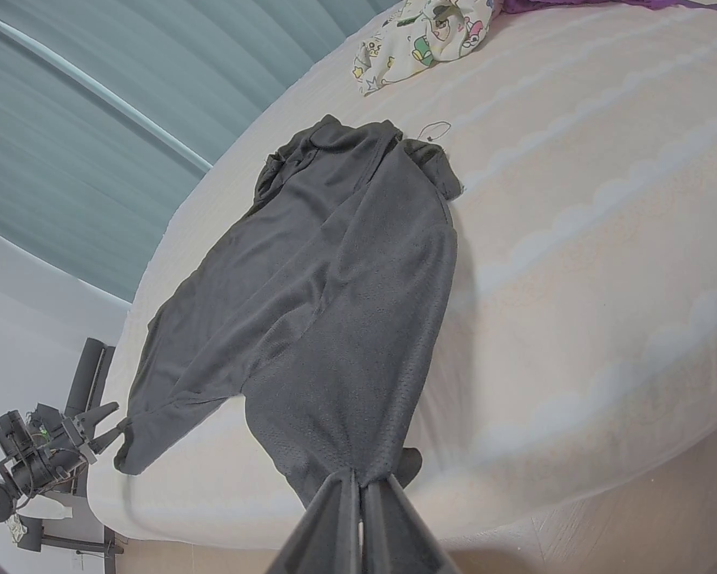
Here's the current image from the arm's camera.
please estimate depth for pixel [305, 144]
around 361 millimetres
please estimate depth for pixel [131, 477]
around 308 millimetres
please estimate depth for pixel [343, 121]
around 397 millimetres
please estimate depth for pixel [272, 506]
around 152 millimetres
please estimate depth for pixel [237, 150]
around 953 millimetres
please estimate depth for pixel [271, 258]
around 301 millimetres
